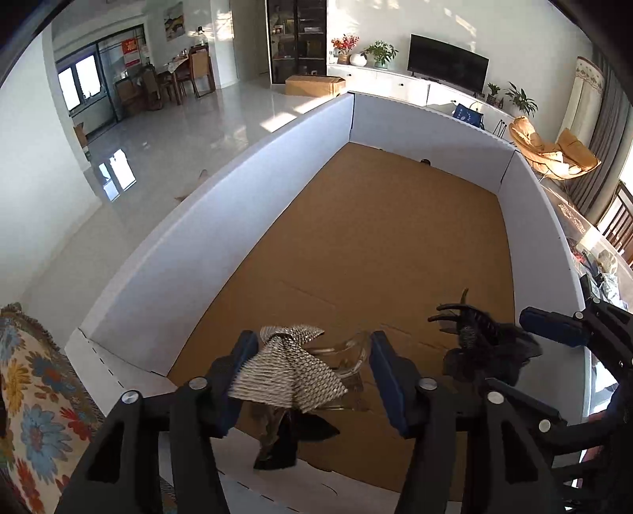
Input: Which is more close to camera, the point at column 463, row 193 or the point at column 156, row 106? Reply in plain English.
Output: Comparing the point at column 463, row 193 with the point at column 156, row 106, the nearer to the camera is the point at column 463, row 193.
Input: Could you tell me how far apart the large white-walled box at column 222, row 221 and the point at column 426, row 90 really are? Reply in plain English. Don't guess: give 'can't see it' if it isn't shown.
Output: Straight-line distance, the large white-walled box at column 222, row 221 to the point at column 426, row 90: 291.3 centimetres.
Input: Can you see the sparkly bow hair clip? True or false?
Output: true
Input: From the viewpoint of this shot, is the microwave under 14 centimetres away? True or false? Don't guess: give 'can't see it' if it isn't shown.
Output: can't see it
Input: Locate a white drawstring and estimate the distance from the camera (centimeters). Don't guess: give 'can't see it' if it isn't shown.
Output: can't see it
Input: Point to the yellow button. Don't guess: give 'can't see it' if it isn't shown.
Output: can't see it
